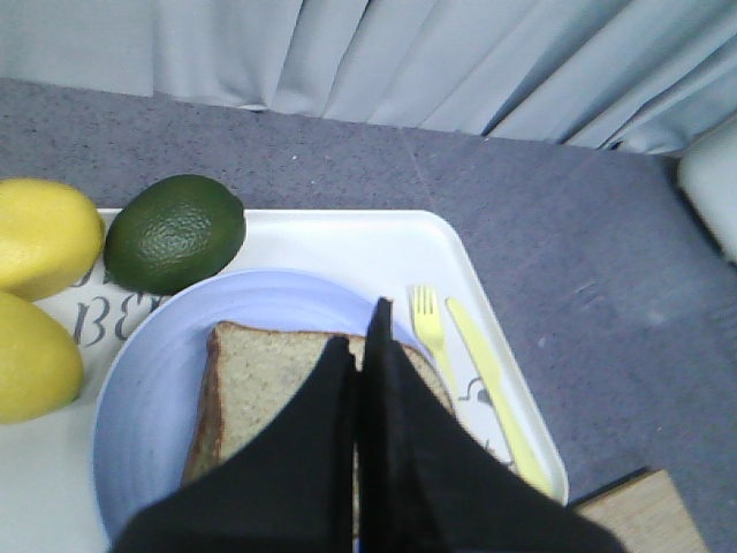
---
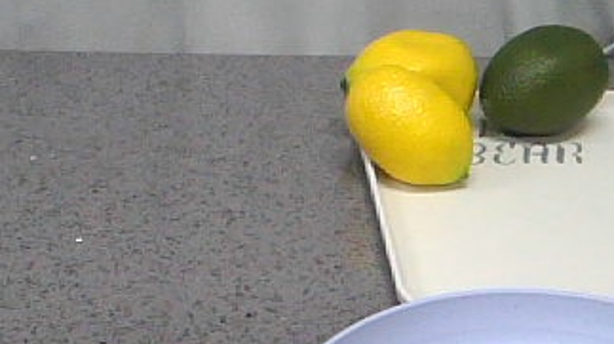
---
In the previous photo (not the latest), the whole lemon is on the left.
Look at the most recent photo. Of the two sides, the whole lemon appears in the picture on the right.
